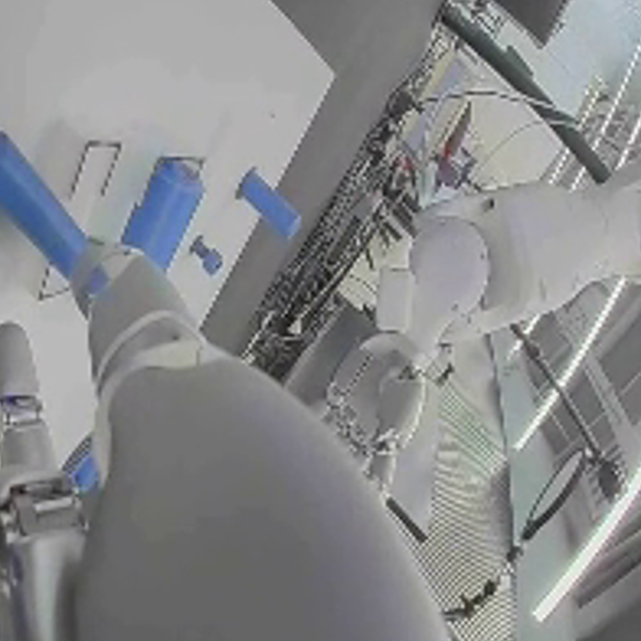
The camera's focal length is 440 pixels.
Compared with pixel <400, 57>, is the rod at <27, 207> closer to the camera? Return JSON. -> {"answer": true}
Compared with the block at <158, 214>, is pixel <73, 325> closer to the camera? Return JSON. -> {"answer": false}
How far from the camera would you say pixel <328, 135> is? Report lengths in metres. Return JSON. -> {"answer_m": 0.485}
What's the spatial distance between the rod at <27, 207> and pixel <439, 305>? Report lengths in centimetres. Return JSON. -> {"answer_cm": 40.8}
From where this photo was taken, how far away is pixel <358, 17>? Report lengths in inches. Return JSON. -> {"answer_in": 14.1}
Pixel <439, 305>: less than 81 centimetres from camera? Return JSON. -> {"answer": true}
